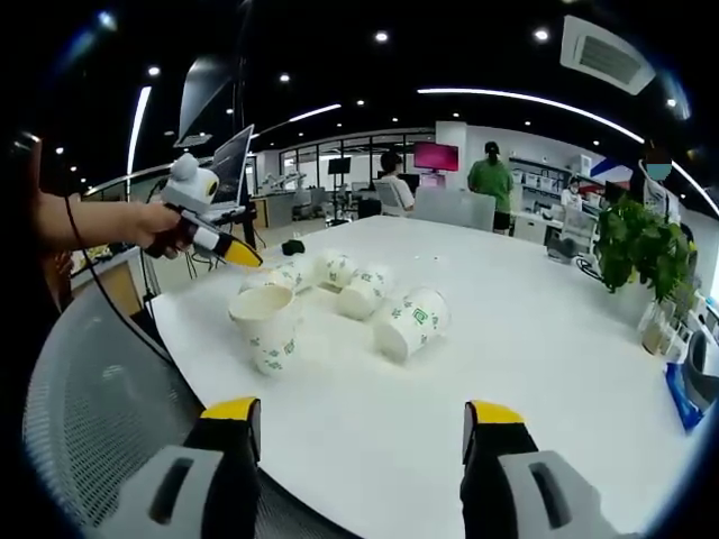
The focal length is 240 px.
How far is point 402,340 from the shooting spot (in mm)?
253

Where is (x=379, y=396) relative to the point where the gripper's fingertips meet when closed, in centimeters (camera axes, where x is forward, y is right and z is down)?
(10.1, 0.9, 5.5)

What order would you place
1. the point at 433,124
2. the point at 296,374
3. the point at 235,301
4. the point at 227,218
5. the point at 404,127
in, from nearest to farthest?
the point at 235,301 < the point at 296,374 < the point at 227,218 < the point at 433,124 < the point at 404,127

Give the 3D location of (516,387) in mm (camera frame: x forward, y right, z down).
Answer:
(217, 183, 114)

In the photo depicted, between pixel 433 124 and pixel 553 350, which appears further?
pixel 433 124

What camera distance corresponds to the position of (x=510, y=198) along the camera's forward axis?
1954mm

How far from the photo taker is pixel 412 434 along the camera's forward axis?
18.5cm

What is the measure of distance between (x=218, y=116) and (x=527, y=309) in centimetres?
512.6

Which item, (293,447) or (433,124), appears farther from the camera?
(433,124)

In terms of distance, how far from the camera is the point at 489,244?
2.602 ft

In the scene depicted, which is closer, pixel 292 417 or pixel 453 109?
pixel 292 417

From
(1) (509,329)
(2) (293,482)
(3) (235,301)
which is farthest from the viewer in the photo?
(1) (509,329)

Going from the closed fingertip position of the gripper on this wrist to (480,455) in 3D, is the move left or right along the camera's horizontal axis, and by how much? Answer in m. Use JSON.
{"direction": "right", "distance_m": 0.031}

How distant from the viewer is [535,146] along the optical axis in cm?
317.6

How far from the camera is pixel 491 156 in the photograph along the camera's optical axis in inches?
70.73

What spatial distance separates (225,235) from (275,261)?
0.349 m

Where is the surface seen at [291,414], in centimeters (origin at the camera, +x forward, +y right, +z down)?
(20.6, -6.8, 12.3)

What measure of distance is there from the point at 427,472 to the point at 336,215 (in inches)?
195.88

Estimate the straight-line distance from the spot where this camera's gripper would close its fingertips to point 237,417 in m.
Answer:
0.079

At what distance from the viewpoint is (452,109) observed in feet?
11.264

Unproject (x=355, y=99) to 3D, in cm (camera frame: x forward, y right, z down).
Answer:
(330.6, -7.6, -350.4)

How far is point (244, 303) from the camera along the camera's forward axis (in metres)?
0.242

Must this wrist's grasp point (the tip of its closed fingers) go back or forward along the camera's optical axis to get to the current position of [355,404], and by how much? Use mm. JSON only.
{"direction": "forward", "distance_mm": 92}

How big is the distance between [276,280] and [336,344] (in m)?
0.157

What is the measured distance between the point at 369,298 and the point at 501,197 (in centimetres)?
229.9

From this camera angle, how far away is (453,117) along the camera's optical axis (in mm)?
3699

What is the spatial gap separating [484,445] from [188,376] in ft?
1.055
